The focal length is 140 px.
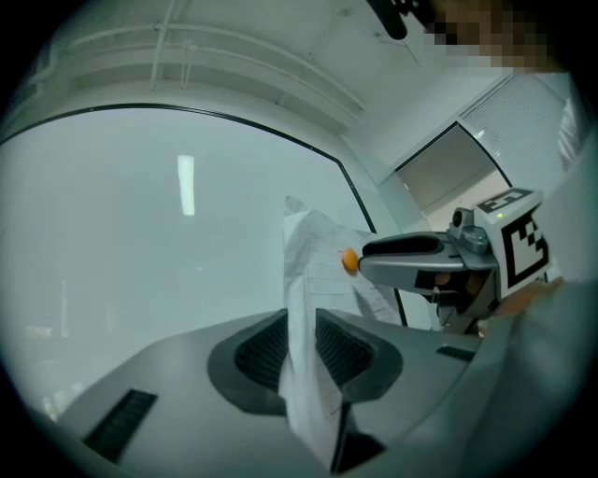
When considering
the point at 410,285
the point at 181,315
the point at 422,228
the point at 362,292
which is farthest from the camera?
the point at 422,228

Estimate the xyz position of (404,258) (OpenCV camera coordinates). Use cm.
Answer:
(9.9, 1.8, 11.6)

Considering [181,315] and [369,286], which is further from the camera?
[369,286]

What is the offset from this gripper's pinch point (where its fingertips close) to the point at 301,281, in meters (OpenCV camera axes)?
(-0.007, -0.014, 0.017)

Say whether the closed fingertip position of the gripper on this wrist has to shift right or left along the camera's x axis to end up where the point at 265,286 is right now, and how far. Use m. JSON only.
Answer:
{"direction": "left", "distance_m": 0.035}

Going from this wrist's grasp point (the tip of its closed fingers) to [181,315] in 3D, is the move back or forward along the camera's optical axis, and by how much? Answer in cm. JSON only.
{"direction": "back", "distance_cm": 4.1}

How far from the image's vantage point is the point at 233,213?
0.399 ft

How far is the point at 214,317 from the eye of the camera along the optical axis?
7.9 centimetres

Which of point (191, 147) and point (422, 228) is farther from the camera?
point (422, 228)

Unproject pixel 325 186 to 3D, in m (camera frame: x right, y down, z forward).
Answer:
(0.046, -0.095, 0.241)

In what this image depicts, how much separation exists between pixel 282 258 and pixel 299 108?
7.125ft

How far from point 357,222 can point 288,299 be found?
0.193 m

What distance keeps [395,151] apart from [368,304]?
1.749 metres

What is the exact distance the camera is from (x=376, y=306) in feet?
0.570

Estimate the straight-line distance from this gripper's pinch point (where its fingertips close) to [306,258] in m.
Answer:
0.047

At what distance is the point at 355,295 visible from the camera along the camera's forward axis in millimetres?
161

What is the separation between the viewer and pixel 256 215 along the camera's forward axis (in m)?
0.135

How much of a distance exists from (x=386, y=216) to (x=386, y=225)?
77 millimetres

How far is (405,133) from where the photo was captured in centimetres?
107.7

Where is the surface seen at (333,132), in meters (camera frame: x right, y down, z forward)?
(0.509, -1.642, 1.825)

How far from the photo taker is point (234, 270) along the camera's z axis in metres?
0.102

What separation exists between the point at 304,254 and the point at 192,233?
102mm

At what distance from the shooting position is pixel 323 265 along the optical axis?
0.503ft

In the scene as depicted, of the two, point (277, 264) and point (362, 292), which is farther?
point (362, 292)

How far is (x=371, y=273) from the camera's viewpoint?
0.440 ft

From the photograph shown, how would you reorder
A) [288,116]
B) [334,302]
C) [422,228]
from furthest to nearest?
[288,116] > [422,228] > [334,302]

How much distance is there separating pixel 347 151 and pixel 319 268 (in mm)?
2014
